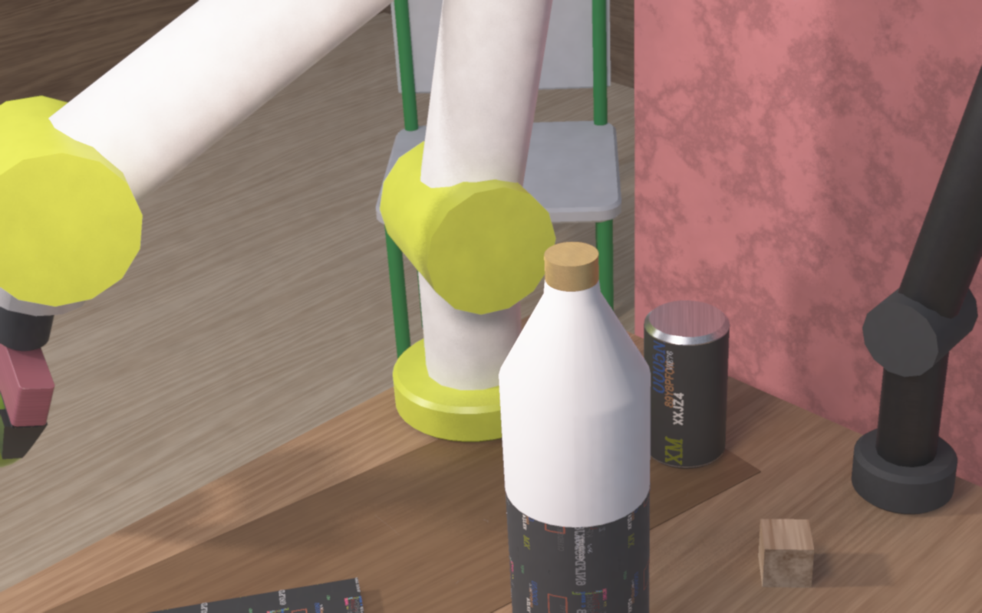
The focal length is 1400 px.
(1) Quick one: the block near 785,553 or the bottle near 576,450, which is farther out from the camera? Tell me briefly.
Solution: the block
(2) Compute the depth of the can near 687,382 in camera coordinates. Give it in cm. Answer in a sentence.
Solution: The camera is 107.3 centimeters from the can near 687,382.
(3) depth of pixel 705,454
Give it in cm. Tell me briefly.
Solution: Looks like 110.9 centimeters.
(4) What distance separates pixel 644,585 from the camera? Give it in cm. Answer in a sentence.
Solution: It's about 86.6 centimeters away.
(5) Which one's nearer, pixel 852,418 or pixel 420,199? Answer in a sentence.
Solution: Pixel 420,199 is nearer the lens.
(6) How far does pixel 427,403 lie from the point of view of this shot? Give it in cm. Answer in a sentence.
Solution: I'd estimate 115.9 centimeters.
